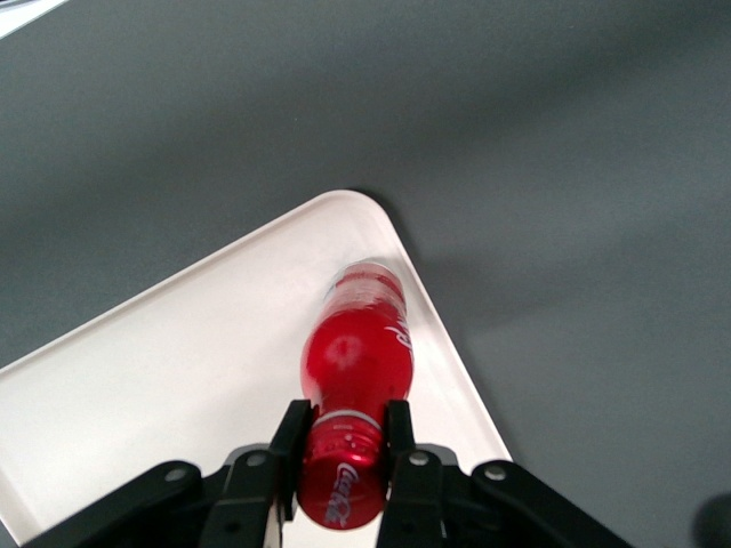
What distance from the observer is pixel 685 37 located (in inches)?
10.41

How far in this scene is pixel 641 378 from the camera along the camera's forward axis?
302mm

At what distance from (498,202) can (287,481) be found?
0.223 metres

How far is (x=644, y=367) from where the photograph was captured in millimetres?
300

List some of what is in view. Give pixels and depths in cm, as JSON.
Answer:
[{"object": "bottle", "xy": [355, 359], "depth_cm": 17.3}]

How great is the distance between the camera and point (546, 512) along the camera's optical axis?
0.287 feet

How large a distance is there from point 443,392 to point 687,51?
26.3 cm

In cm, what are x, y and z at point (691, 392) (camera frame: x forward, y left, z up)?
(30.2, -22.2, -8.2)

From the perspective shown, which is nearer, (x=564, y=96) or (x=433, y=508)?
(x=433, y=508)

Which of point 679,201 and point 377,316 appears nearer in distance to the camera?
point 377,316

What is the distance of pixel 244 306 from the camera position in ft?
0.998

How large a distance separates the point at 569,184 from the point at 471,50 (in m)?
0.104

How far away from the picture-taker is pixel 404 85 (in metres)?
0.276

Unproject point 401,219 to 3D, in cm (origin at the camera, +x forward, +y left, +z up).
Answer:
(29.0, -2.0, 3.6)

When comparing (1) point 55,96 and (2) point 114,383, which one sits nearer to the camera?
(1) point 55,96

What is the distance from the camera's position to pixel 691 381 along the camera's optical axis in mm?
301

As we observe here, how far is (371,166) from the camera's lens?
28.5 centimetres

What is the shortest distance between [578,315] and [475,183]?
0.373ft
